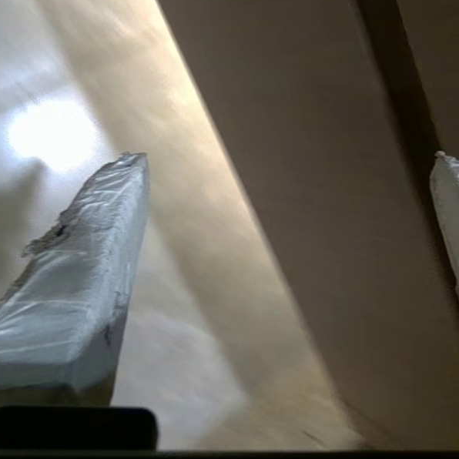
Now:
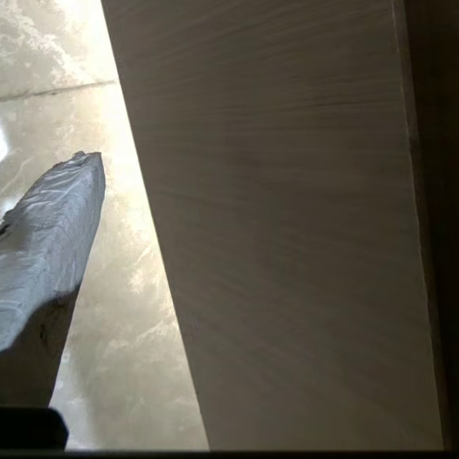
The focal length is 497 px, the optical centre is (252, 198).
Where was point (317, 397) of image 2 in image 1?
[349, 218]
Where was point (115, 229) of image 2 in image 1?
[188, 160]
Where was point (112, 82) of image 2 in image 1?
[163, 39]
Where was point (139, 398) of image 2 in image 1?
[233, 293]
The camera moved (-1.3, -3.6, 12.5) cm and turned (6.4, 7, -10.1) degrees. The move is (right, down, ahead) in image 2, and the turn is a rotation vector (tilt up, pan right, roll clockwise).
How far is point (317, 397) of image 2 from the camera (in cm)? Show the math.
Same point in image 1: (349, 218)
Lens distortion: small
Corrected for the turn = (349, 218) rotated by (-6.4, -7, 10.1) degrees = (278, 285)
Disparity in y = 285 - 397 = -112 px
Pixels from centre = 285 - 198 = 87 px
Depth = (focal length · move down - pixels from centre · move ahead) / disparity = (497 · (-3.6) - 87 · 12.5) / (-112) = (-1789.2 - 1087.5) / (-112) = -2876.7 / (-112) = 25.7 cm
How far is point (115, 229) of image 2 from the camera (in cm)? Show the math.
Same point in image 1: (188, 160)
Lens distortion: small
Corrected for the turn = (188, 160) rotated by (-6.4, -7, 10.1) degrees = (129, 199)
Disparity in y = 199 - 229 = -30 px
Pixels from centre = 199 - 198 = 1 px
Depth = (focal length · move down - pixels from centre · move ahead) / disparity = (497 · (-3.6) - 1 · 12.5) / (-30) = (-1789.2 - 12.5) / (-30) = -1801.7 / (-30) = 60.1 cm
